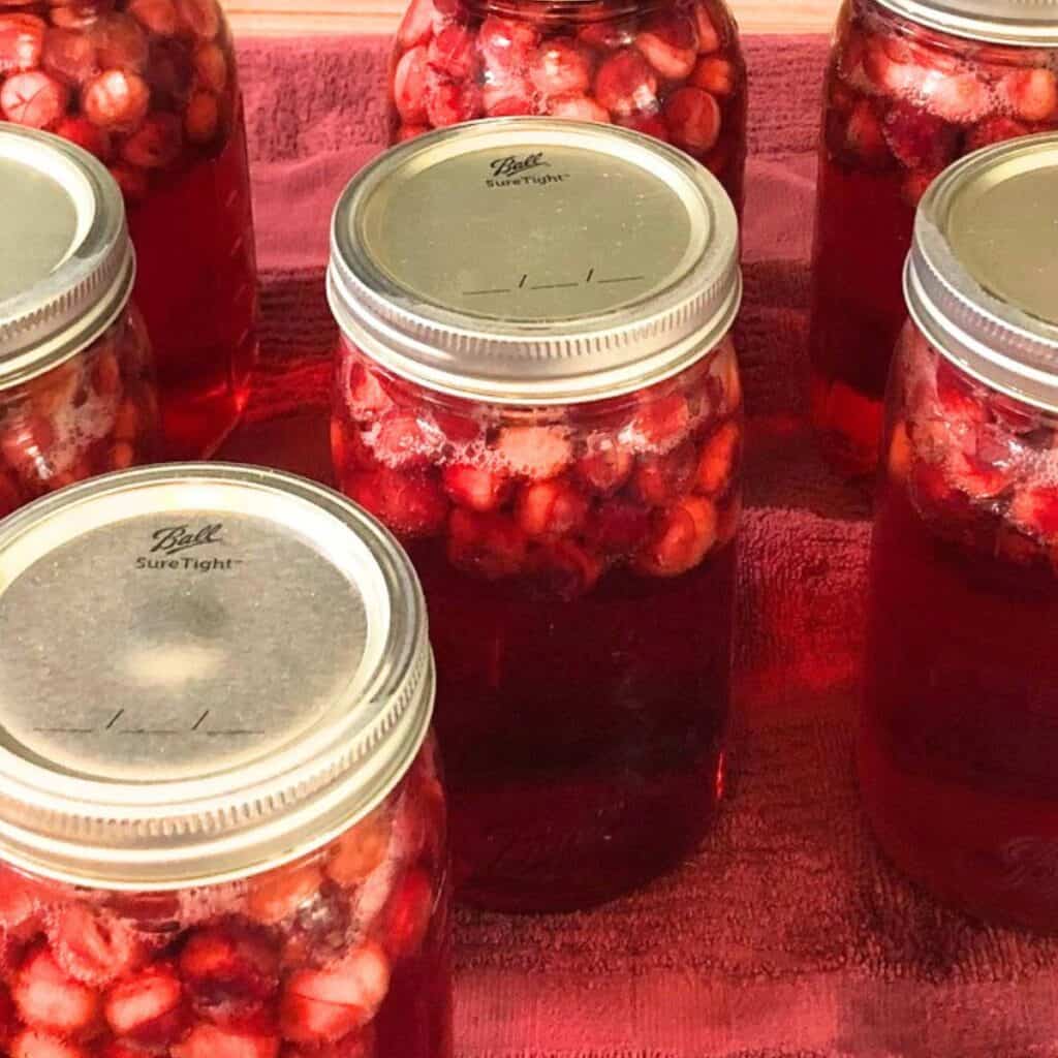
please estimate depth for the mason jar at pixel (552, 484)
A: 29.2 cm B: 57.9 cm C: 114.9 cm D: 227.9 cm
-> B
Determine whether the spot at (850, 350) is positioned at a distance of less than 50 cm from the camera.
A: Yes B: No
-> B
How far away from the viewer does the spot at (443, 417) sit?
A: 58.0 cm B: 40.0 cm
-> A
Quick sanity check: the pale cranberry at pixel (335, 997) more than 71 cm out from the camera?
A: No B: Yes
-> A
Give the depth of the ball brand lid at pixel (534, 261) relative to the camera.
A: 39.5 cm B: 58.8 cm C: 26.5 cm
-> B
Give me the depth of the spot at (613, 718).
A: 36.6 cm B: 21.5 cm C: 62.3 cm
-> C
What's the camera depth reading for the spot at (512, 858)?
A: 37.0 cm B: 21.5 cm C: 63.6 cm D: 109.3 cm
-> C
